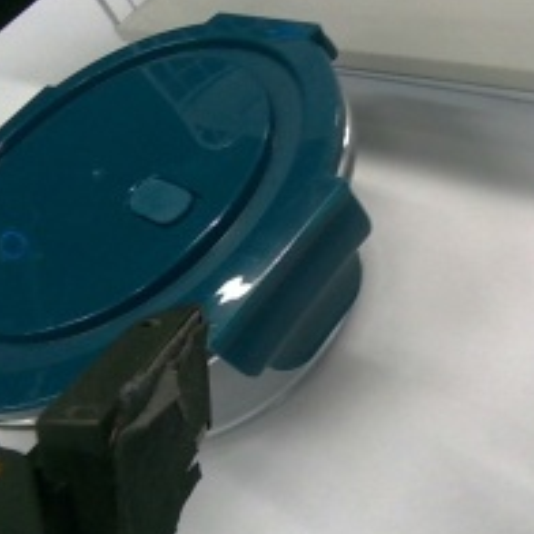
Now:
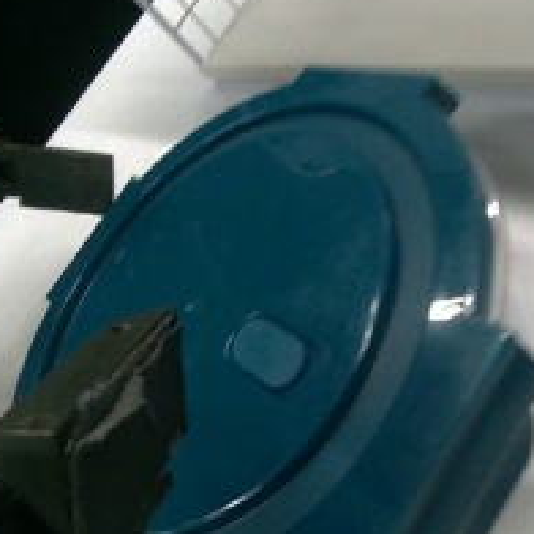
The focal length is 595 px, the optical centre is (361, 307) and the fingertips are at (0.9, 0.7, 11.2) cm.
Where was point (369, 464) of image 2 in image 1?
[230, 264]
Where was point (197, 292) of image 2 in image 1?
[102, 163]
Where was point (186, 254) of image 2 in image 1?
[94, 139]
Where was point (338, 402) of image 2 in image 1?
[212, 227]
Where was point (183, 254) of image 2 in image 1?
[92, 139]
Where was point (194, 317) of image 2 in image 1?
[100, 180]
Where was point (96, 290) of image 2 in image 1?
[4, 164]
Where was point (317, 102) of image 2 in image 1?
[221, 37]
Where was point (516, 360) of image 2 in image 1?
[348, 206]
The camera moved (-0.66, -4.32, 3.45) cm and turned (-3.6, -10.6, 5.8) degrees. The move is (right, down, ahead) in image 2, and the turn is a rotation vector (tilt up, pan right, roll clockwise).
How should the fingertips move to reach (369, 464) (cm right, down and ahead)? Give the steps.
In image 1: (230, 264)
Lens distortion: small
Corrected for the turn = (230, 264) rotated by (3.6, 10.6, -5.8) degrees = (336, 235)
Parallax in y = 235 - 464 = -229 px
Pixels from centre = 235 - 307 = -72 px
Depth = (focal length * move down - pixels from centre * move ahead) / parallax = (595 * (-4.32) - (-72) * 3.45) / (-229) = (-2570.4 - (-248.4)) / (-229) = -2322 / (-229) = 10.1 cm
Right of the camera = (x - centre x) * depth / focal length = (369 - 361) * 10.1 / 595 = 0.1 cm
Down from the camera = (y - centre y) * depth / focal length = (464 - 307) * 10.1 / 595 = 2.7 cm
Offset = (right, down, depth) - fingertips = (0.1, 2.7, 10.1) - (0.9, 0.7, 11.2) = (-0.8, 2.0, -1.1) cm
Between the fingers? maybe
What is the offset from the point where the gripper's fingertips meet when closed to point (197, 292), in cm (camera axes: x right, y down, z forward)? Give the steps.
In image 1: (102, 163)
Lens distortion: small
Corrected for the turn = (102, 163) rotated by (3.6, 10.6, -5.8) degrees = (207, 153)
Parallax in y = 153 - 292 = -139 px
Pixels from centre = 153 - 307 = -154 px
Depth = (focal length * move down - pixels from centre * move ahead) / parallax = (595 * (-4.32) - (-154) * 3.45) / (-139) = (-2570.4 - (-531.3)) / (-139) = -2039.1 / (-139) = 14.7 cm
Right of the camera = (x - centre x) * depth / focal length = (197 - 361) * 14.7 / 595 = -4.1 cm
Down from the camera = (y - centre y) * depth / focal length = (292 - 307) * 14.7 / 595 = -0.4 cm
Offset = (right, down, depth) - fingertips = (-4.1, -0.4, 14.7) - (0.9, 0.7, 11.2) = (-5.0, -1.1, 3.5) cm
Between the fingers? no
